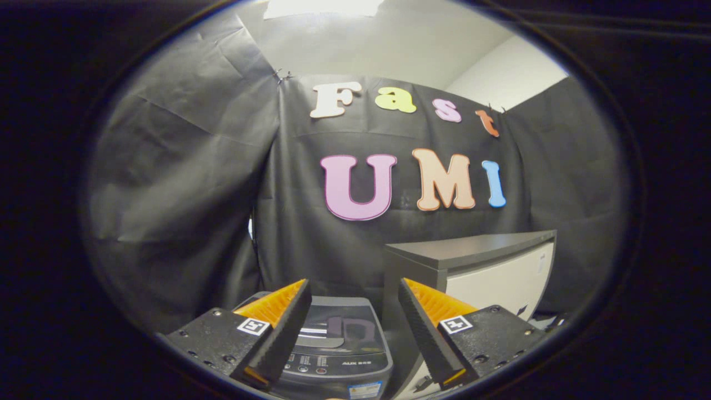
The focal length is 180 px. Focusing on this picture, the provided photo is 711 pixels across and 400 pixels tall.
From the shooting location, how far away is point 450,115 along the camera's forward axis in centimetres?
84.0

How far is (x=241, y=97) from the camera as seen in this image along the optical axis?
51.9 centimetres

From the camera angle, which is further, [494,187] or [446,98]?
[446,98]

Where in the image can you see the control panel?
(328,364)

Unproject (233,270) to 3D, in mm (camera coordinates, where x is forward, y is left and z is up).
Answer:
(460, 419, -240)

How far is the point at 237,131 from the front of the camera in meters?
0.508

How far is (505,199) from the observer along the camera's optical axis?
2.572 ft

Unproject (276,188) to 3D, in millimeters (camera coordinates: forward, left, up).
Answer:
(653, 321, 87)

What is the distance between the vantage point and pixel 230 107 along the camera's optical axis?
1.539 feet

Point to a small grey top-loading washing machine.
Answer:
(341,346)

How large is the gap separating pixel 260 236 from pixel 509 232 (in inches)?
48.07

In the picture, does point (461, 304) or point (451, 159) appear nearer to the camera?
point (461, 304)

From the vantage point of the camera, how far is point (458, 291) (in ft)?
0.620

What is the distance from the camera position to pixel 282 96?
729 mm

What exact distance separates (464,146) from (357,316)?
984 millimetres

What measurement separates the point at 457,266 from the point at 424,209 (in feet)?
1.758

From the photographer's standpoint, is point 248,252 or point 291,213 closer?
point 248,252

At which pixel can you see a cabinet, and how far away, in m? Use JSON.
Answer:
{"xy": [472, 266], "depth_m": 0.204}

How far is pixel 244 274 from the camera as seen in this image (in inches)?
19.67

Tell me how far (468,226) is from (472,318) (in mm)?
809
